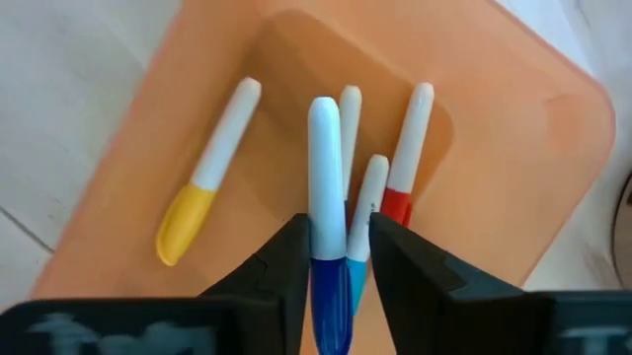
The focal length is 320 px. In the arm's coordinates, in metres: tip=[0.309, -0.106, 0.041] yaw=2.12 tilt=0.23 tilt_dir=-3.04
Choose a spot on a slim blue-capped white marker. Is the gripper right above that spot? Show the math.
Slim blue-capped white marker: pixel (332, 315)
Going straight down, the gripper lands at: (346, 232)
Gap right in the picture ≈ -0.007 m
Gap up in the picture ≈ -0.021 m
Picture right, in the arm's axes = (cos(yaw), sin(yaw)) = (cos(2.12), sin(2.12)) = (-0.522, 0.853)
Picture up, in the arm's axes = (-sin(yaw), cos(yaw)) = (-0.853, -0.522)
Move = gap right * picture right + gap up * picture up = -0.007 * (-0.522, 0.853) + (-0.021) * (-0.853, -0.522) = (0.022, 0.005) m
Goal = tip + move = (0.309, -0.106) + (0.022, 0.005) = (0.331, -0.101) m
Length of the move = sqrt(0.022^2 + 0.005^2) = 0.023 m
Lined up (within 0.02 m)? 0.023 >= 0.02, so no
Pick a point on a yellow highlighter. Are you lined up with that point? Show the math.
Yellow highlighter: pixel (190, 207)
Going straight down, the gripper lands at: (346, 232)
Gap right in the picture ≈ -0.061 m
Gap up in the picture ≈ 0.000 m
Picture right, in the arm's axes = (cos(yaw), sin(yaw)) = (cos(2.12), sin(2.12)) = (-0.522, 0.853)
Picture up, in the arm's axes = (-sin(yaw), cos(yaw)) = (-0.853, -0.522)
Move = gap right * picture right + gap up * picture up = -0.061 * (-0.522, 0.853) + 0.000 * (-0.853, -0.522) = (0.032, -0.052) m
Goal = tip + move = (0.309, -0.106) + (0.032, -0.052) = (0.341, -0.158) m
Length of the move = sqrt(0.032^2 + (-0.052)^2) = 0.061 m
Lined up (within 0.02 m)? 0.061 >= 0.02, so no
